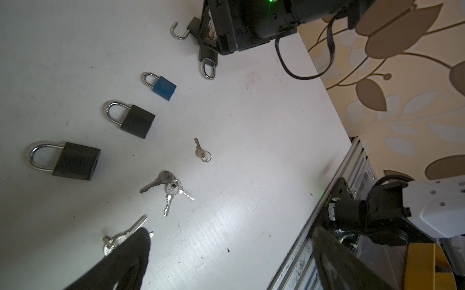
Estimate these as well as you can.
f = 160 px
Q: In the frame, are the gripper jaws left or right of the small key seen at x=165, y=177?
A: right
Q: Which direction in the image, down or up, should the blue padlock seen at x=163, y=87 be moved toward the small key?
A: down
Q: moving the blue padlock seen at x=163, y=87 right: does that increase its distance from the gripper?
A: no
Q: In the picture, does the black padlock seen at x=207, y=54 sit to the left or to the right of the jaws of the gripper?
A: left
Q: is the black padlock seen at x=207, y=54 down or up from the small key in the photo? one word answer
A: up
